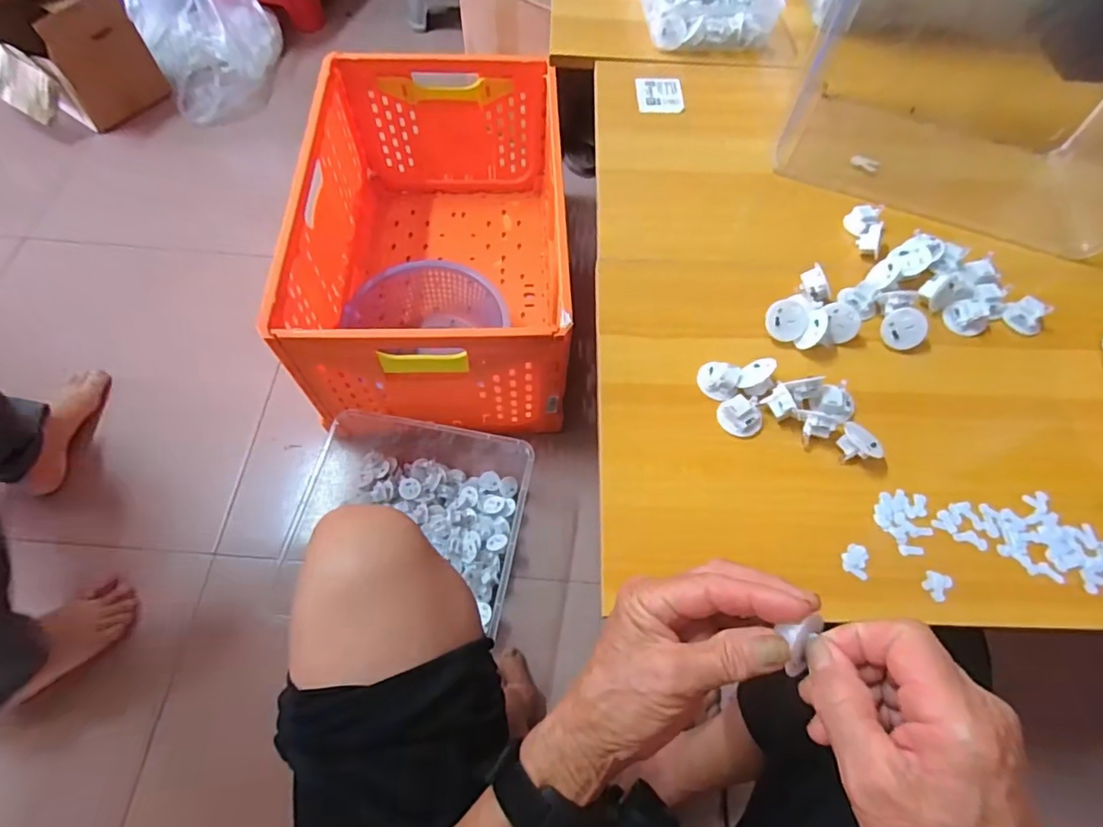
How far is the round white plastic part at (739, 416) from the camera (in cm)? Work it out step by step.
Edge pixels: (716, 416), (763, 416)
Actual span ~ 3.5 cm
Apparent span = 763 - 716 = 47 px
Focal length ~ 550 px
Depth = focal length * actual span / apparent span = 550 * 3.5 / 47 = 41.0 cm
